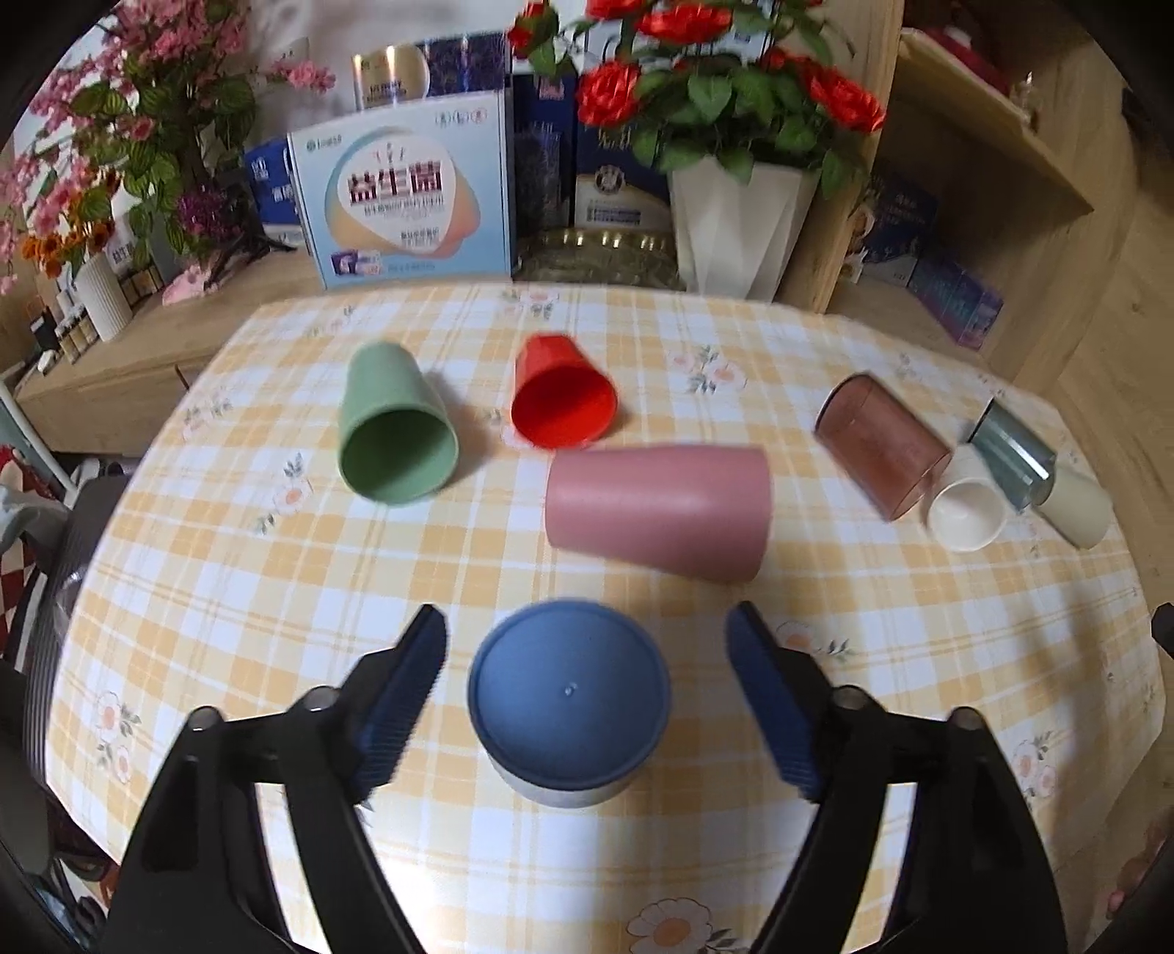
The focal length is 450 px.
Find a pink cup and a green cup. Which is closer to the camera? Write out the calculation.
Pink cup: at (674, 508), depth ~ 19.9 cm
Green cup: at (397, 439), depth ~ 28.0 cm
Depths: 19.9 < 28.0
Closer to the camera: pink cup
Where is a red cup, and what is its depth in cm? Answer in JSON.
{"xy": [564, 402], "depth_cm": 30.7}
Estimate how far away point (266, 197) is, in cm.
52.8
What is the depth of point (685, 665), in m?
0.210
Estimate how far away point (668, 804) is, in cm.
16.6
